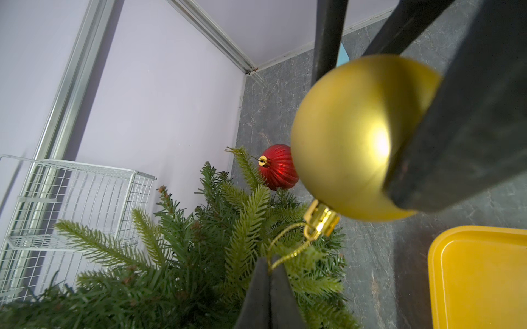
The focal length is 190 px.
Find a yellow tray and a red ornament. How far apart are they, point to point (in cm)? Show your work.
Yellow tray: pixel (476, 256), depth ≈ 26.0 cm
Red ornament: pixel (275, 161), depth ≈ 21.9 cm
Offset in the image plane ≈ 31.2 cm
Depth offset = 26.0 - 21.9 = 4.1 cm
Straight-line distance = √(offset in the image plane² + depth offset²) = √(31.2² + 4.1²) = 31.5 cm
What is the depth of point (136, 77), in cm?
43.0
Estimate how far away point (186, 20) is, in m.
0.531
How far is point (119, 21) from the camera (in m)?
0.406
